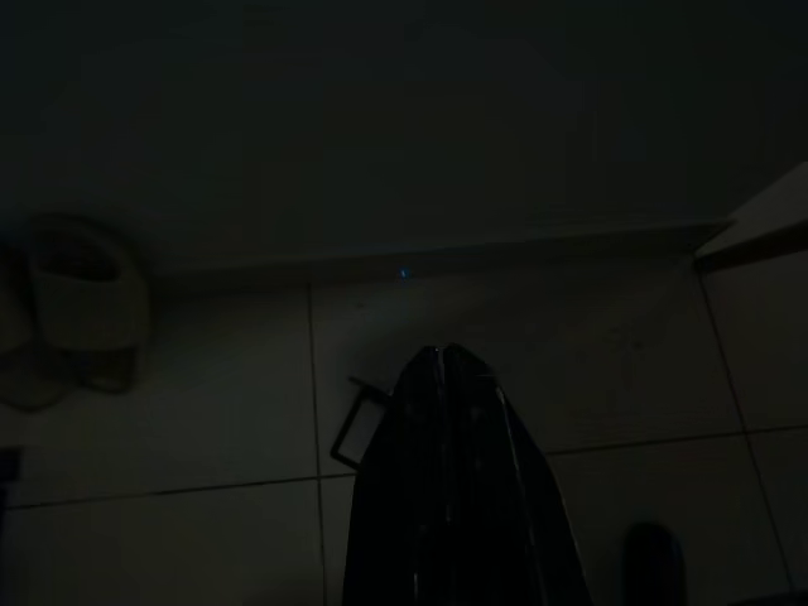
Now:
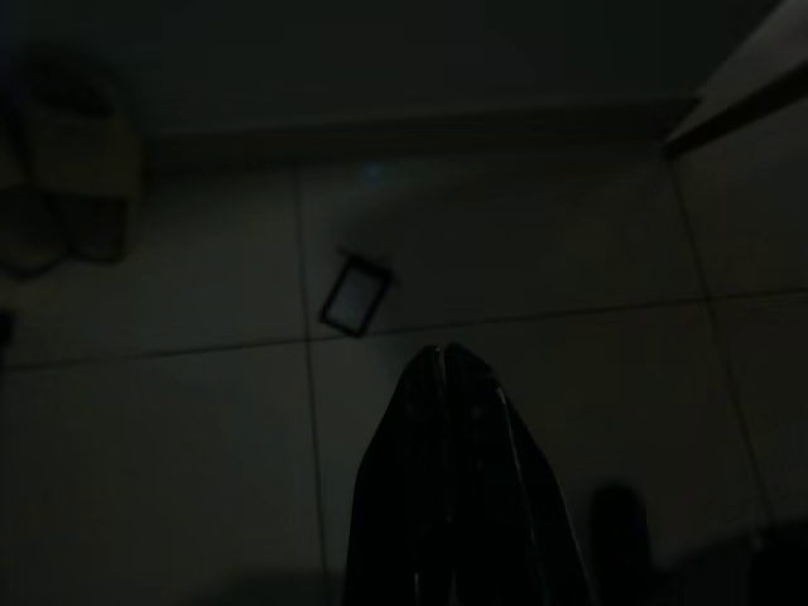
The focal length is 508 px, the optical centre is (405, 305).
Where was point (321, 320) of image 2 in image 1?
[333, 455]
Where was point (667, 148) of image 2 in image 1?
[697, 262]
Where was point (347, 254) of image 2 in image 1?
[361, 384]
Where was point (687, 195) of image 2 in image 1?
[719, 313]
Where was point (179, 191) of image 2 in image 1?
[191, 314]
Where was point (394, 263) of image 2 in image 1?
hidden
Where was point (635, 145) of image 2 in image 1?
[663, 259]
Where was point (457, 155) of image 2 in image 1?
[475, 272]
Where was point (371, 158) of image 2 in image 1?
[386, 277]
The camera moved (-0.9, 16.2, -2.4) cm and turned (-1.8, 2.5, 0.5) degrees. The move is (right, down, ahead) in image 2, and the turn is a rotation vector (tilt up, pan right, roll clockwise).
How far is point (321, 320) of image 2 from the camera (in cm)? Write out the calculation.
Match in image 1: (333, 455)
Lens distortion: small
With the camera's turn undone = (333, 455) rotated by (1.8, -2.5, -0.5) degrees = (312, 440)
Disparity in y = 440 - 320 = 120 px
Pixels from centre = 440 - 305 = 135 px
Depth = (focal length · move down - pixels from centre · move ahead) / disparity = (508 · 16.2 - 135 · (-2.4)) / 120 = (8229.6 - (-324)) / 120 = 8553.6 / 120 = 71.3 cm
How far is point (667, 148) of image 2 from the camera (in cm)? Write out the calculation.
Match in image 1: (697, 262)
Lens distortion: small
With the camera's turn undone = (697, 262) rotated by (1.8, -2.5, -0.5) degrees = (669, 245)
Disparity in y = 245 - 148 = 97 px
Pixels from centre = 245 - 305 = -60 px
Depth = (focal length · move down - pixels from centre · move ahead) / disparity = (508 · 16.2 - (-60) · (-2.4)) / 97 = (8229.6 - 144) / 97 = 8085.6 / 97 = 83.4 cm
